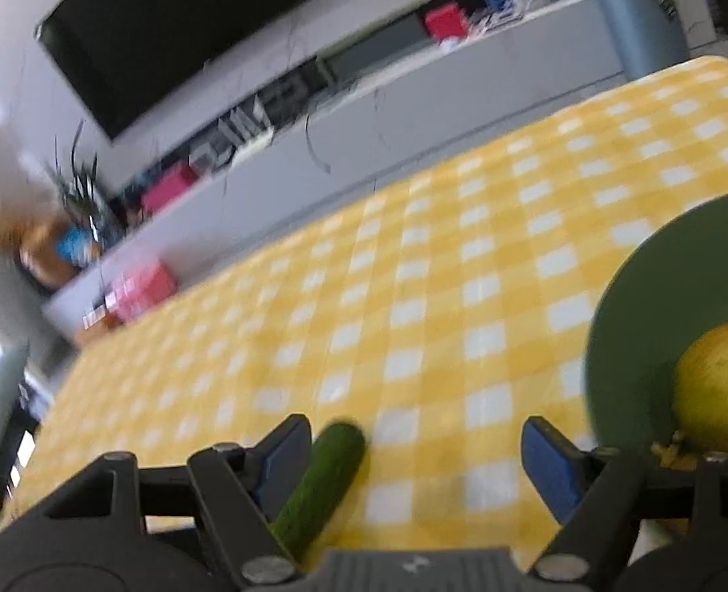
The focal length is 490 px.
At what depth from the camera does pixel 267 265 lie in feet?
2.094

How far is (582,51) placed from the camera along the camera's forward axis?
4.715ft

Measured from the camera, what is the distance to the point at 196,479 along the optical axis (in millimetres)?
83

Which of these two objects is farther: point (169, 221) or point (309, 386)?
point (169, 221)

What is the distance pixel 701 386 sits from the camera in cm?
17.2

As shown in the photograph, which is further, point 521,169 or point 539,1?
point 539,1

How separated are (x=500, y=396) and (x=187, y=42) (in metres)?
1.937

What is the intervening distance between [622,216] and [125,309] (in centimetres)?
222.3

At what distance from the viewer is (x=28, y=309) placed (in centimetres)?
251.7

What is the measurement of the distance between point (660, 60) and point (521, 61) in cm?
47.2

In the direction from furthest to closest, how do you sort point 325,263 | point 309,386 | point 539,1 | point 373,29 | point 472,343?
point 373,29
point 539,1
point 325,263
point 309,386
point 472,343

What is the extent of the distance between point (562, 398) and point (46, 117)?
8.478 feet

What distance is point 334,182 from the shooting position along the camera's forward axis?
6.037 ft

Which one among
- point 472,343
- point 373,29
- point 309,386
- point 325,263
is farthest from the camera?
point 373,29

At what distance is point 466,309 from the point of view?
0.373 metres

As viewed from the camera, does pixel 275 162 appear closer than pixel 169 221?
Yes

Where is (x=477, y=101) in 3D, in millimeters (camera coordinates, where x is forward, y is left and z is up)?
(1611, -378, 674)

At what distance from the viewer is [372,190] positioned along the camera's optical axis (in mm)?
1829

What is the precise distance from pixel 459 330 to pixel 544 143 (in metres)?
0.266

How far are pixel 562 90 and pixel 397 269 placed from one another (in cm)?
142.8

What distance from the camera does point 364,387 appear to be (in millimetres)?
370

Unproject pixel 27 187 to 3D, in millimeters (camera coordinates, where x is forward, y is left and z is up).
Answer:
(2236, 1846, 589)

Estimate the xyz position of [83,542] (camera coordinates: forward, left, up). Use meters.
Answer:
(0.054, 0.038, -0.032)
